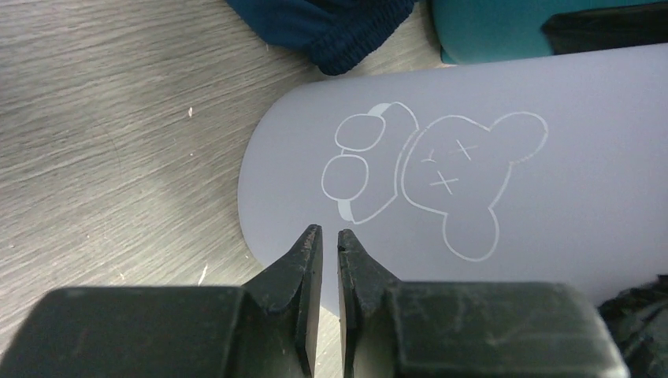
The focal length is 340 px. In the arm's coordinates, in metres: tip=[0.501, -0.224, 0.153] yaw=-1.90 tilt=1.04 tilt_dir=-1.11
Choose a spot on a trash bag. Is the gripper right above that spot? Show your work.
Trash bag: at (622, 27)
Going straight down, the gripper lands at: (184, 191)
Error right in the image: about 0.220 m
Error up in the image: about 0.111 m
Image right, in the arm's axes = (cos(yaw), sin(yaw)) = (cos(-1.90), sin(-1.90)) = (-0.323, -0.946)
Image up, in the arm's axes = (-sin(yaw), cos(yaw)) = (0.946, -0.323)
Move = error right * image right + error up * image up = 0.220 * (-0.323, -0.946) + 0.111 * (0.946, -0.323) = (0.034, -0.244) m
Target = tip + move = (0.501, -0.224) + (0.034, -0.244) = (0.535, -0.468) m
Distance to move = sqrt(0.034^2 + (-0.244)^2) = 0.246 m
Lined up (within 0.02 m)? 0.246 >= 0.02, so no
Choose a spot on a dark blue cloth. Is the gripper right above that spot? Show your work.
Dark blue cloth: at (335, 29)
Going straight down, the gripper lands at: (184, 191)
Error right in the image: about 0.109 m
Error up in the image: about 0.115 m
Image right, in the arm's axes = (cos(yaw), sin(yaw)) = (cos(-1.90), sin(-1.90)) = (-0.323, -0.946)
Image up, in the arm's axes = (-sin(yaw), cos(yaw)) = (0.946, -0.323)
Move = error right * image right + error up * image up = 0.109 * (-0.323, -0.946) + 0.115 * (0.946, -0.323) = (0.074, -0.140) m
Target = tip + move = (0.501, -0.224) + (0.074, -0.140) = (0.575, -0.364) m
Distance to move = sqrt(0.074^2 + (-0.140)^2) = 0.158 m
Lined up (within 0.02 m)? 0.158 >= 0.02, so no
